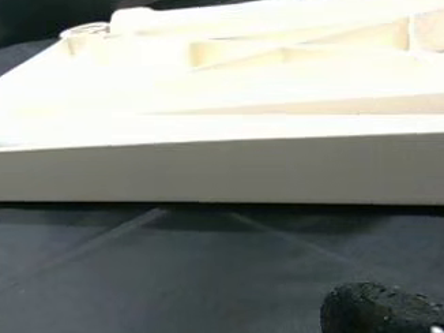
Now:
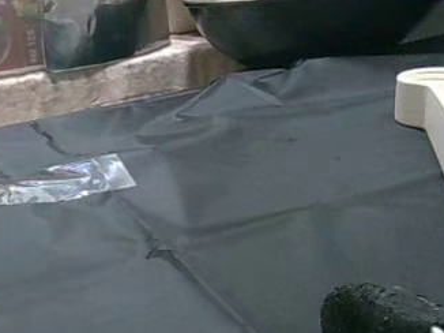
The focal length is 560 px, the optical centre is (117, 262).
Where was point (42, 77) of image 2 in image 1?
out of view
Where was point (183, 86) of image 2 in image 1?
out of view
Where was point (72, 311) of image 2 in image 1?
out of view
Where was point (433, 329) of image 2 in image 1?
on the gripper
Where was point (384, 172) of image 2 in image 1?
out of view
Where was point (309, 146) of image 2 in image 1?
out of view
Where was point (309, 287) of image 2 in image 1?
out of view
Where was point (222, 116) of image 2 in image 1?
out of view
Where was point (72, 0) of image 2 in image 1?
out of view
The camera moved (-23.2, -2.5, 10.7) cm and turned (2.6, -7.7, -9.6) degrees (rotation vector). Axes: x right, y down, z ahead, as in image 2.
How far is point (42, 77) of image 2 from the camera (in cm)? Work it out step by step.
Match in image 1: out of view, so can't triangulate
Depth ≈ 93.6 cm
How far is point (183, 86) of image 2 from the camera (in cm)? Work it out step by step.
Match in image 1: out of view, so can't triangulate
Depth ≈ 102.0 cm
